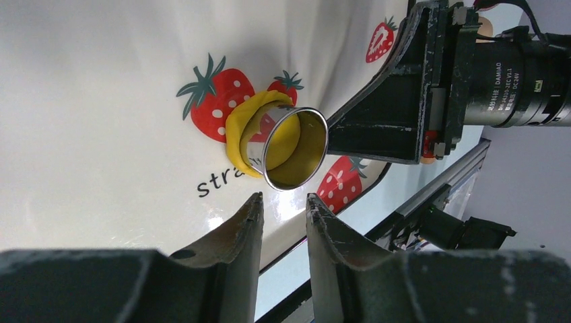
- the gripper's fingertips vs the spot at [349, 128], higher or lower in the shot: Lower
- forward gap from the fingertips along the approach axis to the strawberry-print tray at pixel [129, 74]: 4.5 centimetres
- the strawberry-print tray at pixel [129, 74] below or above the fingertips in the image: Above
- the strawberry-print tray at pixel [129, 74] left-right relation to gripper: Left
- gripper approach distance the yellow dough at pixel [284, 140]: 7.4 centimetres
